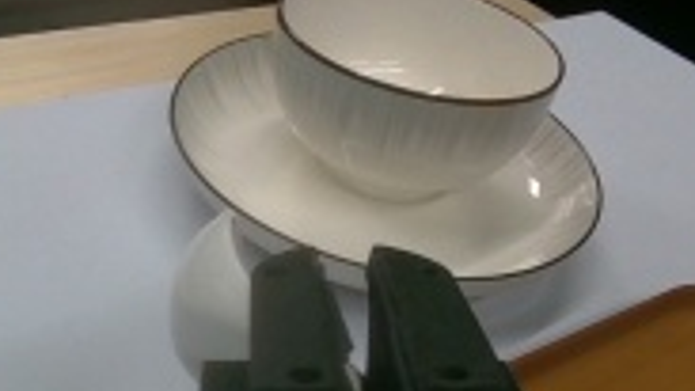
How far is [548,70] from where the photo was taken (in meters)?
0.348

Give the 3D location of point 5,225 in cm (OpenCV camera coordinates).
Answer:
(-12.7, 1.1, 29.5)

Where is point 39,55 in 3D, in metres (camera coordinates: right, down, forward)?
(-0.169, -0.077, 0.443)

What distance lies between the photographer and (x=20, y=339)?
0.835ft

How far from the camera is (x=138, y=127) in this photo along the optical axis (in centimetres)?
36.8

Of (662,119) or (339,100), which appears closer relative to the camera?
(339,100)

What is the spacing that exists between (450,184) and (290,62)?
0.075 meters

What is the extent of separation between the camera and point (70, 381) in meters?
0.246

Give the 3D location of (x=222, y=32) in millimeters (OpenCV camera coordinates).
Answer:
(-78, -100, 511)

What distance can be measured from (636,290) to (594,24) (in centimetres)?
27.9

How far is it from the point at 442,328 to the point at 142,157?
28.1 centimetres

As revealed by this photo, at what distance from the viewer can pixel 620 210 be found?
0.400 metres

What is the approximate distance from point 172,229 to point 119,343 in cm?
6.3

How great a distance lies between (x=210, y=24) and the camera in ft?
1.688

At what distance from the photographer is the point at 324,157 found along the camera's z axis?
12.77 inches

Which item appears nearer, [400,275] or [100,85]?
[400,275]

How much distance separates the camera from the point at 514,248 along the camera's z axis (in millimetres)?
338

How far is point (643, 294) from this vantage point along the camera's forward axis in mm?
351

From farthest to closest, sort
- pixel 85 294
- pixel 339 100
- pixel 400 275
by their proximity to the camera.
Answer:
pixel 339 100, pixel 85 294, pixel 400 275

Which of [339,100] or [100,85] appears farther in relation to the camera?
[100,85]

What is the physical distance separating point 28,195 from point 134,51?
175 millimetres

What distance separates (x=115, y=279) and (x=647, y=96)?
349 mm

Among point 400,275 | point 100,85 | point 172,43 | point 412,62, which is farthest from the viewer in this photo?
point 172,43
